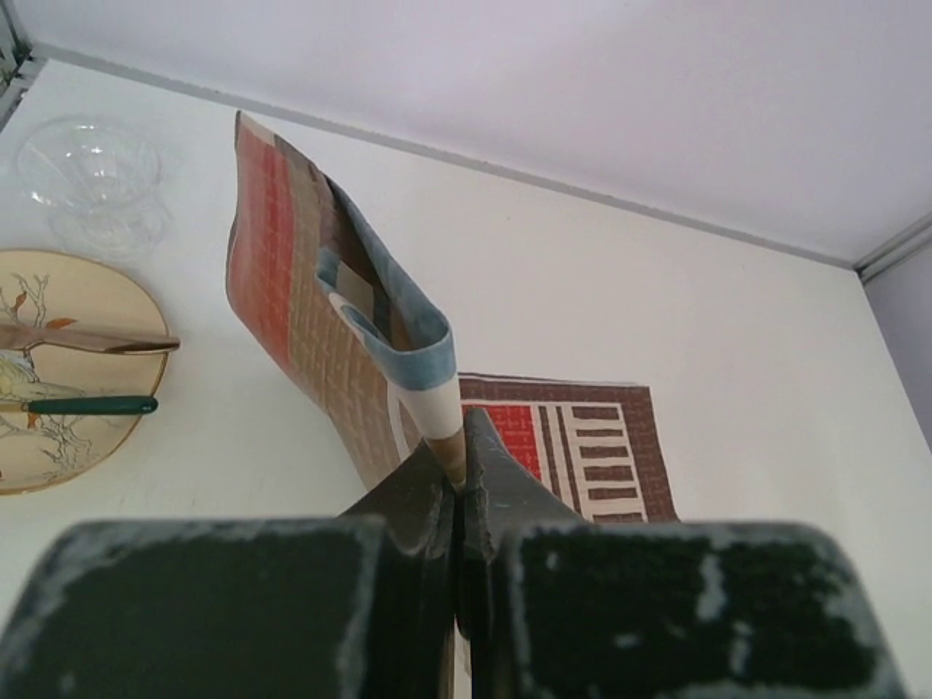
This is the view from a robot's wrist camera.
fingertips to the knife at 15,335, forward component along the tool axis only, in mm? The forward offset of the knife at 15,335 from the gripper's fingertips along the tool axis is 205 mm.
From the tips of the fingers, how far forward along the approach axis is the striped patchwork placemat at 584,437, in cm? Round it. Only counting the approach direction, the striped patchwork placemat at 584,437 is forward of the fingertip plane by 22 cm.
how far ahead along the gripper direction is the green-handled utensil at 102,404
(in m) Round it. Only counting the approach direction, the green-handled utensil at 102,404 is forward of the fingertip plane by 0.15 m.
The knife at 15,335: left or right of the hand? To center on the knife at 15,335, the arm must translate left.
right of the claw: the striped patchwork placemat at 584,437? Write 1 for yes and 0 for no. 1
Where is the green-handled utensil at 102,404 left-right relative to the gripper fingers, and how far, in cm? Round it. To be in line with the green-handled utensil at 102,404, the fingertips should slide 27 cm to the left.
